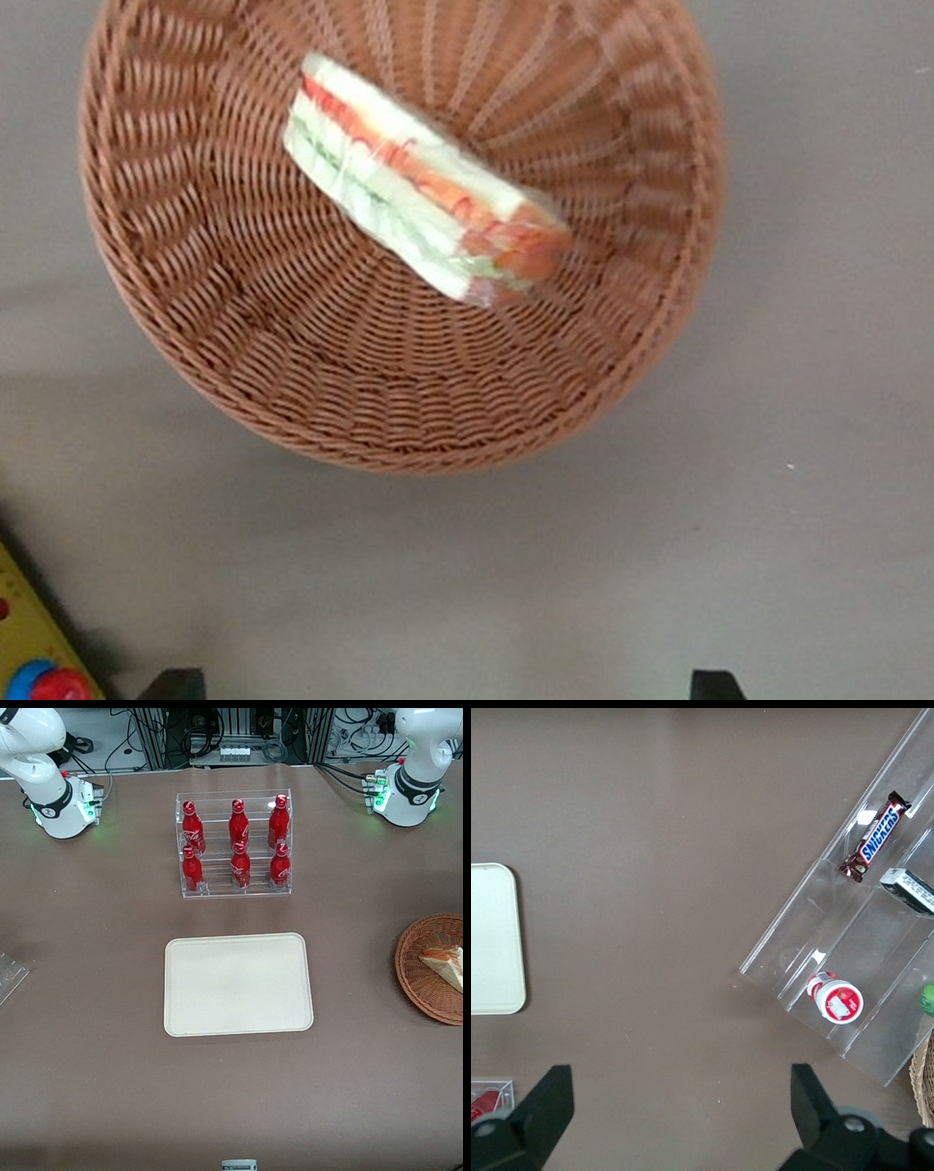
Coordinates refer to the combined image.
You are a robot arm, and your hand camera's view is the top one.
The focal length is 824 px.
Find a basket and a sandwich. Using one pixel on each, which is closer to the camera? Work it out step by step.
Basket: pixel (235, 356), depth ≈ 43.1 cm
Sandwich: pixel (423, 181), depth ≈ 33.1 cm
Compare the depths: 33.1 < 43.1
Closer: sandwich
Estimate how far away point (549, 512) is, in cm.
53.2
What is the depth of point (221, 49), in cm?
38.7
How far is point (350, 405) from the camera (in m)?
0.454
